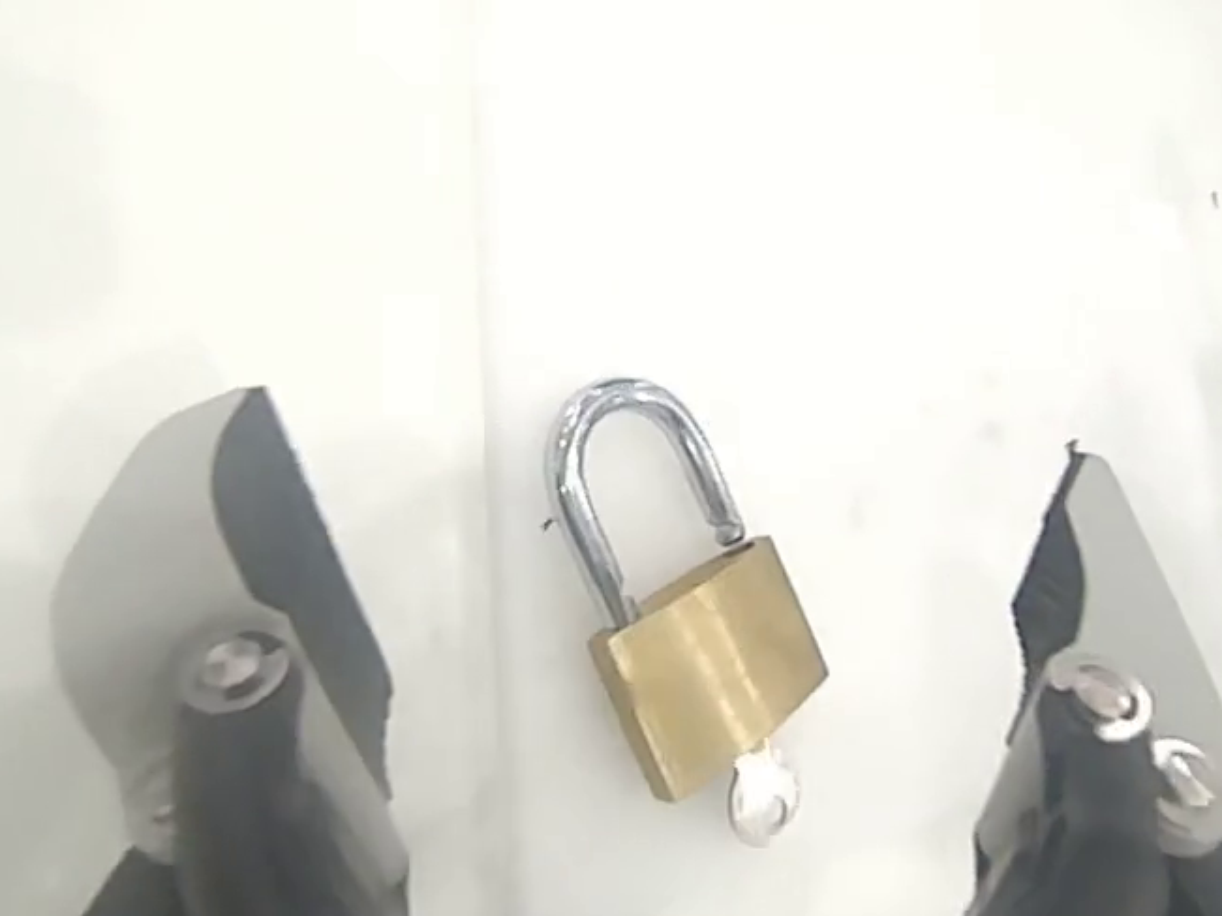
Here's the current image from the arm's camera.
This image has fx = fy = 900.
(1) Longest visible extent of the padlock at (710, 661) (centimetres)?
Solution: Roughly 9.6 cm at its longest.
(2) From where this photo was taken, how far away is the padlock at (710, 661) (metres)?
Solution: 0.171 m.
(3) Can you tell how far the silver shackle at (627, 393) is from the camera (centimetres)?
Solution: Somewhere near 18.1 cm.
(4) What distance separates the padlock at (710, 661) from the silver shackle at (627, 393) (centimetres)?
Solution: About 5.5 cm apart.
